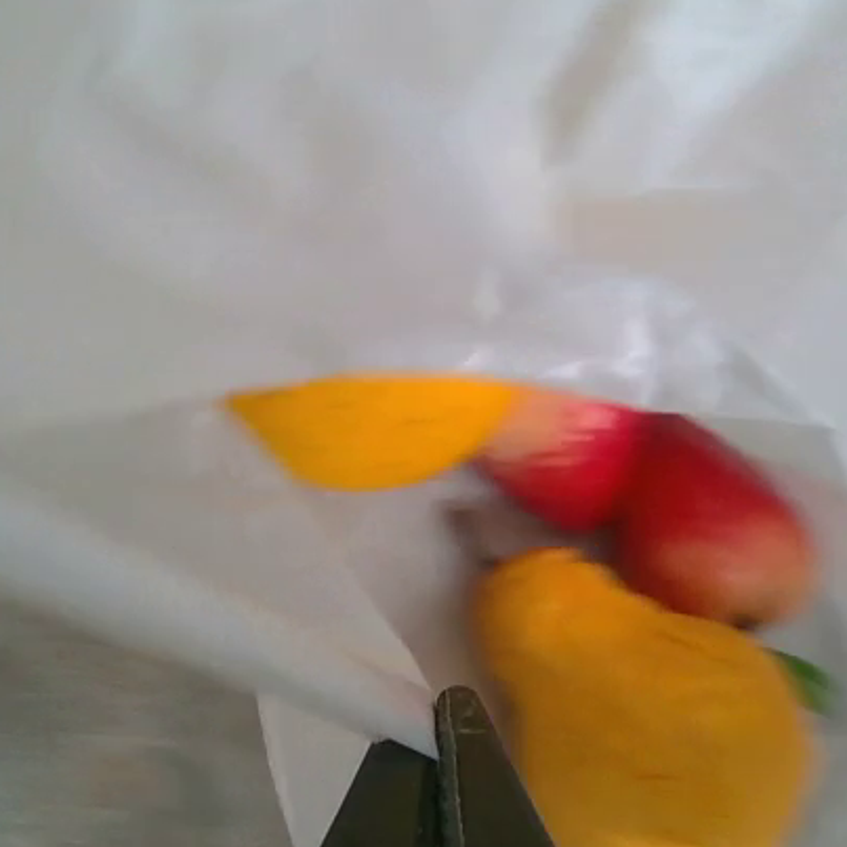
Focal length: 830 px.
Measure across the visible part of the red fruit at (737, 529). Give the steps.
Real size ~ 5.9 cm
Edges: (627, 500), (814, 549)
Size in the image = sqrt((814 - 627)**2 + (549 - 500)**2) = 193 px
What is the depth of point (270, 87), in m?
0.192
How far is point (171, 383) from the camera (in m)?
0.176
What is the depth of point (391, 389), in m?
0.179
